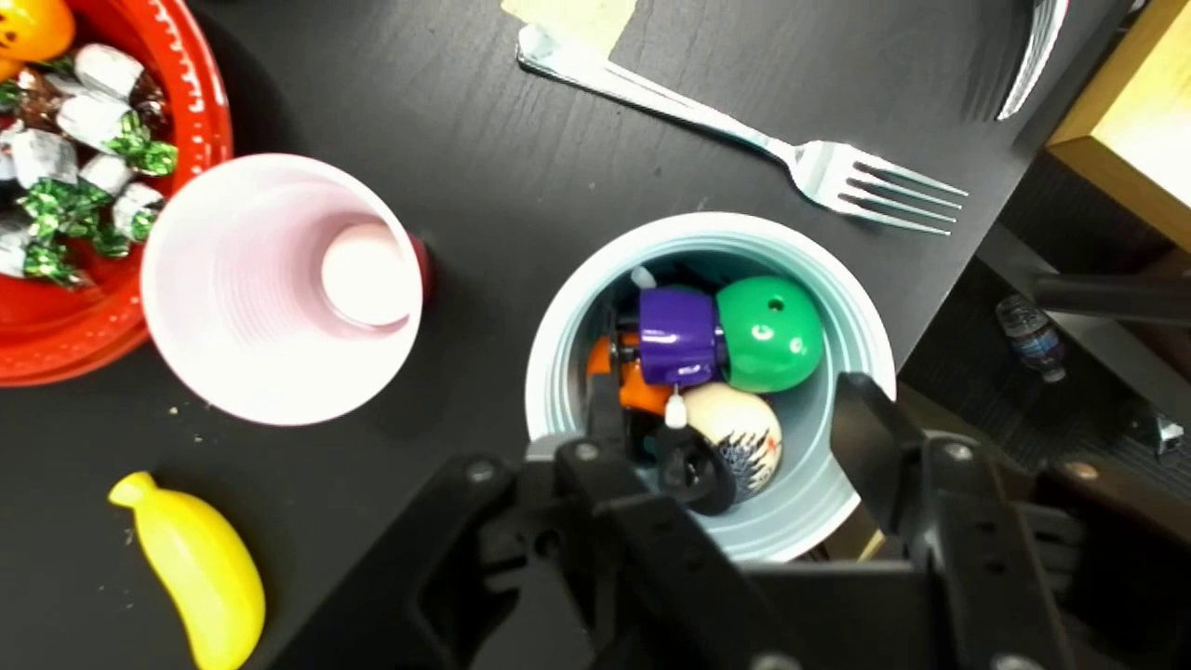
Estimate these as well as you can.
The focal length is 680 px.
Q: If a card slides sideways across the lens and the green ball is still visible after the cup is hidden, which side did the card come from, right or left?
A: Left
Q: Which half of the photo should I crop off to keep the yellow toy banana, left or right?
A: Right
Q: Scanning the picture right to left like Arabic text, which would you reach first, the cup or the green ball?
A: The green ball
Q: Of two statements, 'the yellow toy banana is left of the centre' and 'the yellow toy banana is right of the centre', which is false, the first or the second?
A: The second
